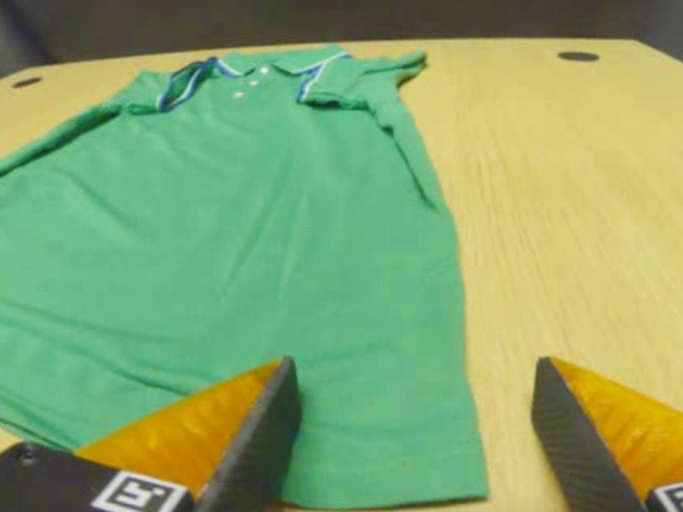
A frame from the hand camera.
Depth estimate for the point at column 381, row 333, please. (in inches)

roughly 8.6 inches

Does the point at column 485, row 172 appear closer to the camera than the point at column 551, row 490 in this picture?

no

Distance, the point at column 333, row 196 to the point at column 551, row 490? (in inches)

roughly 9.2 inches

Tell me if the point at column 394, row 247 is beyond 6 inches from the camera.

yes

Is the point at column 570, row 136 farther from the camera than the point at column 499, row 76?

no

